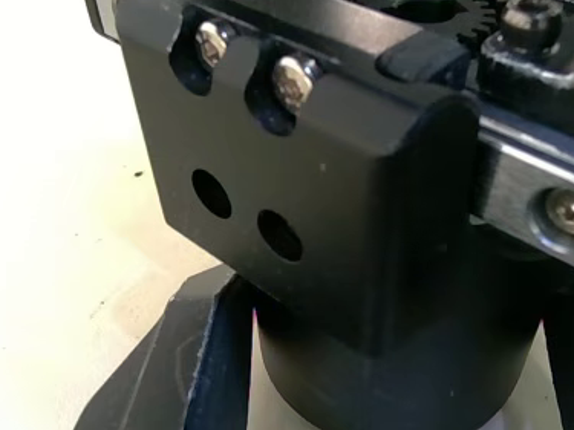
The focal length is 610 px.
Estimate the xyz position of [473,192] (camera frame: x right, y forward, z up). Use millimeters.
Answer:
(19, 60, 2)

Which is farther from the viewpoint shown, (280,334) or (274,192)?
(280,334)

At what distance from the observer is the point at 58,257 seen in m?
0.13

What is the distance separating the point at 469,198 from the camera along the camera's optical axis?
0.198 feet

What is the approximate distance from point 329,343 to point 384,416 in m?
0.01

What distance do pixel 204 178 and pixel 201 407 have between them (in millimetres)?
26

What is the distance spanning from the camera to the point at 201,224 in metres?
0.07

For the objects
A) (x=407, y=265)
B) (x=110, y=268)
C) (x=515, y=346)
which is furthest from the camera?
(x=110, y=268)

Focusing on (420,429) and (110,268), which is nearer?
(420,429)

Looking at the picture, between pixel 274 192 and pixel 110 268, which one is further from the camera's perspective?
pixel 110 268

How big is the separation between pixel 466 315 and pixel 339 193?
2.7cm

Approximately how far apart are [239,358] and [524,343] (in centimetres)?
4.0

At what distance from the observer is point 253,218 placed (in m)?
0.07

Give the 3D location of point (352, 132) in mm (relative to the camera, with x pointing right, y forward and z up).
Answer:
(6, 54, 7)

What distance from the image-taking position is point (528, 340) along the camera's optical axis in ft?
0.27

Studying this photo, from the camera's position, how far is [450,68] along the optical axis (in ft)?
0.18

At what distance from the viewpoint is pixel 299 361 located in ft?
0.28

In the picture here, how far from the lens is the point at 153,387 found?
0.214ft

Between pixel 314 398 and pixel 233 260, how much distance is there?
28 mm

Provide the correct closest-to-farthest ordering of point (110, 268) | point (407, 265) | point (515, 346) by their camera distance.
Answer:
point (407, 265), point (515, 346), point (110, 268)

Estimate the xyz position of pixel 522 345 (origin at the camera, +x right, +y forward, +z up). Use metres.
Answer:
(0.034, 0.082, -0.019)

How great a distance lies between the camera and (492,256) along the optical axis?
2.63 inches

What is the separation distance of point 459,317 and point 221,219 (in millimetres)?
31
